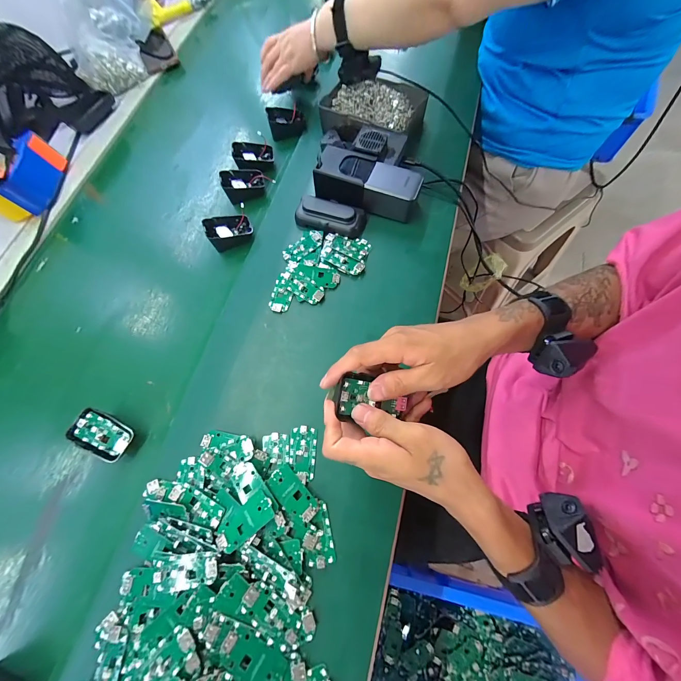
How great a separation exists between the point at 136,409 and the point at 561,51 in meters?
0.822

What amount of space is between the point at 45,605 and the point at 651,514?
1.983ft

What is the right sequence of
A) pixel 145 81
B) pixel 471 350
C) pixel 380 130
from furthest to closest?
pixel 145 81 → pixel 380 130 → pixel 471 350

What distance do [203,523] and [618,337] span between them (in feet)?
1.555

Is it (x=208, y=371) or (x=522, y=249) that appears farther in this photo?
(x=522, y=249)

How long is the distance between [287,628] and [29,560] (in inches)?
12.97

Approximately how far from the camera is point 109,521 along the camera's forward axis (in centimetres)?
35.3

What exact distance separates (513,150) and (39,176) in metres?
0.904

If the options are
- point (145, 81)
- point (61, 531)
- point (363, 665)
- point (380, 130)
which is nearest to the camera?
point (363, 665)

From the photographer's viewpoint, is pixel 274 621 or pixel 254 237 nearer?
pixel 274 621

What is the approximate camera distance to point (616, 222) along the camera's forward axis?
1.332m

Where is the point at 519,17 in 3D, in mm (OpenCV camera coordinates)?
(266, -480, 439)

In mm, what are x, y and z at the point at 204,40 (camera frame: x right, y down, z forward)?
(-403, -889, 874)

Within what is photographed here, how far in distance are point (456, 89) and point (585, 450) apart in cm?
58.2

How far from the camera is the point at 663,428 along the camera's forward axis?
0.231 m

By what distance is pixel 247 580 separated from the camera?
29.7cm

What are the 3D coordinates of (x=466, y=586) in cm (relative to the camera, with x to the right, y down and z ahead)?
(21.1, 41.0, 49.3)

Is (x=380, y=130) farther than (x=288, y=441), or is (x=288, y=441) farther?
(x=380, y=130)

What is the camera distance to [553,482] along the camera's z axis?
34.0 centimetres

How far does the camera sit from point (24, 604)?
335 millimetres

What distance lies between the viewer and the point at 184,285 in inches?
18.22

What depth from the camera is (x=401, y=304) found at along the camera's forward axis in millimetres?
422

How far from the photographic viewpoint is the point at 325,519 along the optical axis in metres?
0.325
